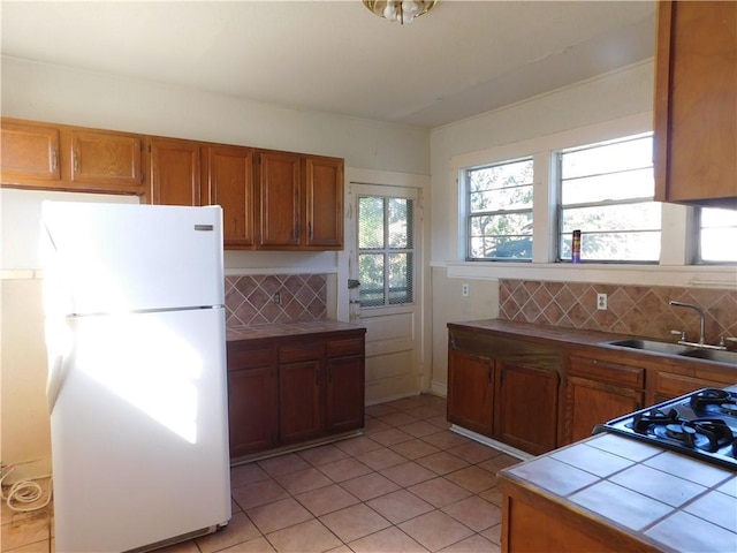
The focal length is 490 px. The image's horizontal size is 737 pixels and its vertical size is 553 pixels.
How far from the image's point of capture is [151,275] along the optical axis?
2.31 meters

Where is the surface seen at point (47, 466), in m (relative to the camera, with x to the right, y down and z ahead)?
(-2.02, 1.19, 3.08)

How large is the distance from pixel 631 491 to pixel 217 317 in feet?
6.42

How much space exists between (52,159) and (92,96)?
66 cm

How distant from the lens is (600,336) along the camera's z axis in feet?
10.3

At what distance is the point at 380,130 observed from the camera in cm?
449

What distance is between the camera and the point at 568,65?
3133 millimetres

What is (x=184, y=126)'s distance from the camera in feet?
11.6

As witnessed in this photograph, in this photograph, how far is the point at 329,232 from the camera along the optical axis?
3836 millimetres

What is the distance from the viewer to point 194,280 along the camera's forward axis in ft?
7.91

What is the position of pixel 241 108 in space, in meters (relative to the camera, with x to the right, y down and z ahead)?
(-0.98, -1.29, 3.76)

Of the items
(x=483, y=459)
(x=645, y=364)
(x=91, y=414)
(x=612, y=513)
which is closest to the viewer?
(x=612, y=513)

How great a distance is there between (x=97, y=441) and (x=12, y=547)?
2.48 ft

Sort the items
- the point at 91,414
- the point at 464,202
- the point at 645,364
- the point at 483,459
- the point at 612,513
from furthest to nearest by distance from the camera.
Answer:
the point at 464,202, the point at 483,459, the point at 645,364, the point at 91,414, the point at 612,513

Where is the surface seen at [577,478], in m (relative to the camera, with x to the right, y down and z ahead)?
(0.47, 0.46, 1.11)

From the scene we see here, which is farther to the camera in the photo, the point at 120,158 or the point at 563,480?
the point at 120,158

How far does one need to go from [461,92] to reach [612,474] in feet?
10.3

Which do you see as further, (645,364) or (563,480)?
(645,364)

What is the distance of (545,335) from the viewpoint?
10.4 ft

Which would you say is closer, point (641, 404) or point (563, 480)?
point (563, 480)

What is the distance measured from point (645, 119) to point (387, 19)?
1.81 meters

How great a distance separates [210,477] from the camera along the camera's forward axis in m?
2.44

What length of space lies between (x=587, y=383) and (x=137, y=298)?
248 cm
